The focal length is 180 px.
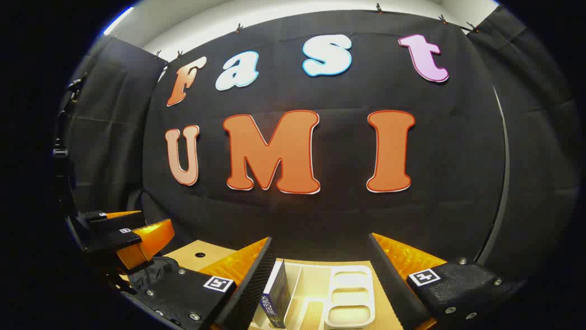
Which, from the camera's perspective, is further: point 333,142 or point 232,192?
point 232,192

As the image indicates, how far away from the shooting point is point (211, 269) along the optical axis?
0.092 meters

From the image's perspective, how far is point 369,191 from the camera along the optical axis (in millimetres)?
554

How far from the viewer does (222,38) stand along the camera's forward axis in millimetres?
666

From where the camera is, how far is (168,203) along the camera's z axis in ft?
2.785

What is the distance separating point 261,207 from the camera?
0.677 metres

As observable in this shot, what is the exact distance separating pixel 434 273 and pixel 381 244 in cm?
6.3

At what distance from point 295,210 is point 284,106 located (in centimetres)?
41.9

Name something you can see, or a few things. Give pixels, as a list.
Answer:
- white bookshelf (347, 317)

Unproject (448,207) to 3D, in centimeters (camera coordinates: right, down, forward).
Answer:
(58.7, 19.4, 47.9)

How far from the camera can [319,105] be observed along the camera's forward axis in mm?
547

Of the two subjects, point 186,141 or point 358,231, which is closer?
point 358,231

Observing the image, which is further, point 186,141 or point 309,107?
point 186,141

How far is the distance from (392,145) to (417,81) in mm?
284

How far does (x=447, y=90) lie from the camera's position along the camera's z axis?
41.0 cm

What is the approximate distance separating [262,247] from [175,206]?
96.8cm

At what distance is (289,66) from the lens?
0.574 m

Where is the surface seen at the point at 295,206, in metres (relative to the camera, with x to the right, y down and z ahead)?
(0.008, 0.171, 0.636)
